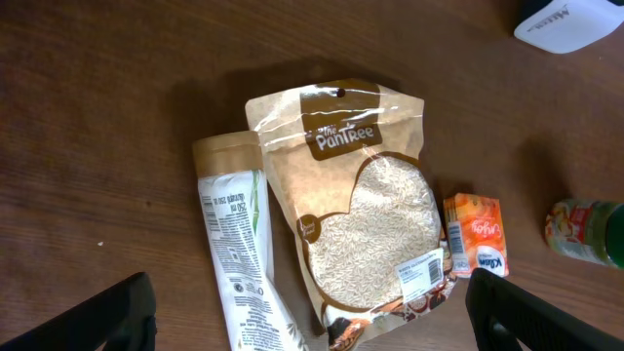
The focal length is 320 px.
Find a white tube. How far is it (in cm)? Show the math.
Location: (239, 263)
Endpoints: (211, 255), (271, 241)
Span in the image = sqrt((271 - 211)**2 + (255 - 241)**2) = 62 px
True span ~ 4.5 cm
Depth = focal length * true span / span in the image = 320 * 4.5 / 62 = 23.2 cm
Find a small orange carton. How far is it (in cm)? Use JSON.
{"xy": [476, 234], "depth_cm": 29.3}
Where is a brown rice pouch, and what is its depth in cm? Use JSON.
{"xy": [361, 224], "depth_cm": 27.5}
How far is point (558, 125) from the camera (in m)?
0.378
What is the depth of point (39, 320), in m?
0.218
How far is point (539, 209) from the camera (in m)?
0.367
